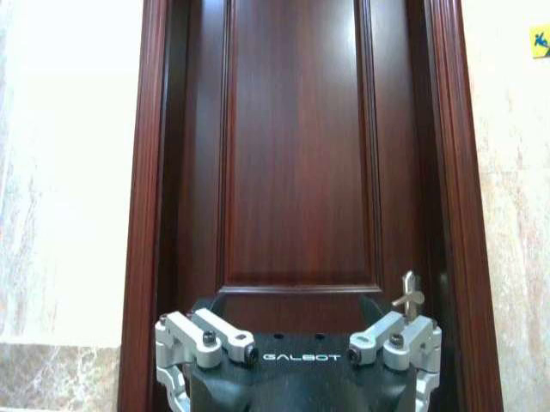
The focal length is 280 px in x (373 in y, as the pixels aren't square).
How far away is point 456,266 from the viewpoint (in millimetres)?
634

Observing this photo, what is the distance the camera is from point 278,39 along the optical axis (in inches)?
34.58

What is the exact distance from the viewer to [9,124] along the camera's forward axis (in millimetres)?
818

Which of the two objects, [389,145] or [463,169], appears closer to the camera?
[463,169]

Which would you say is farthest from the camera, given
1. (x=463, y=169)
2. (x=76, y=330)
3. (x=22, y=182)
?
(x=22, y=182)

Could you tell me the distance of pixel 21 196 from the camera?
78.6 cm

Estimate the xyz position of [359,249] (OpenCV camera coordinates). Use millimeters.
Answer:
(218, 83, 765)

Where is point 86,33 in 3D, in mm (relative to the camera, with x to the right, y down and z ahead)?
(-592, -404, 849)

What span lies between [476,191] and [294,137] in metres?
0.468

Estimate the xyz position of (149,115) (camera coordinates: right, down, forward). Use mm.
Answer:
(-364, -196, 775)

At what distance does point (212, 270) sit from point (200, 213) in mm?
133

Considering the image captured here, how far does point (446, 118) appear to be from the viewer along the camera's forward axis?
0.679 m

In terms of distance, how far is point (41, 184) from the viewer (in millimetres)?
789

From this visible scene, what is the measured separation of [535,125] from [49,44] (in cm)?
135.0

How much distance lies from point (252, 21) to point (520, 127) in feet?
2.515

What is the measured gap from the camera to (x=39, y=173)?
2.605 feet

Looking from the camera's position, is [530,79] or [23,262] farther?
[23,262]

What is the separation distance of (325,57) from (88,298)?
2.763ft

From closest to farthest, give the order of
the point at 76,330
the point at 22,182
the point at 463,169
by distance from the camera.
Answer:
the point at 463,169 < the point at 76,330 < the point at 22,182

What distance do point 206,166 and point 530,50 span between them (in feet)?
2.870

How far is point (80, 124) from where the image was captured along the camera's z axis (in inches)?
31.86

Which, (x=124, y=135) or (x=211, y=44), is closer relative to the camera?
(x=124, y=135)

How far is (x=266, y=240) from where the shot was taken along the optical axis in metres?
0.796
